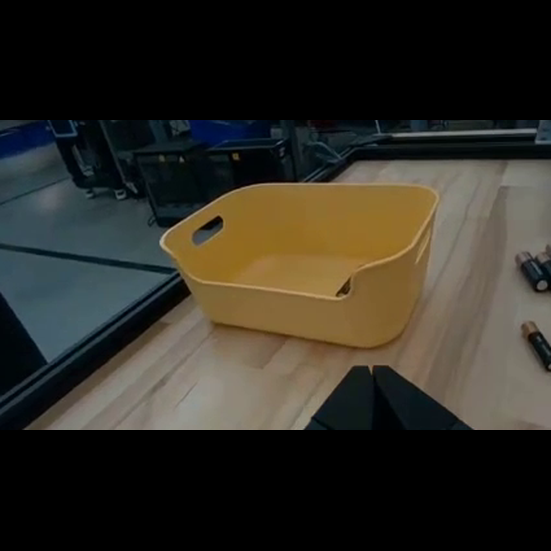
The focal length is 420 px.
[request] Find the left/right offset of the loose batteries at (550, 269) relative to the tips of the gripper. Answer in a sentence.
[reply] The left/right displacement of the loose batteries at (550, 269) relative to the tool tip is 170 millimeters to the right.
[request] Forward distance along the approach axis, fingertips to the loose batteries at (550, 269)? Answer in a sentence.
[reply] Along the gripper's pointing direction, the loose batteries at (550, 269) lie ahead of the fingertips by 238 millimeters.
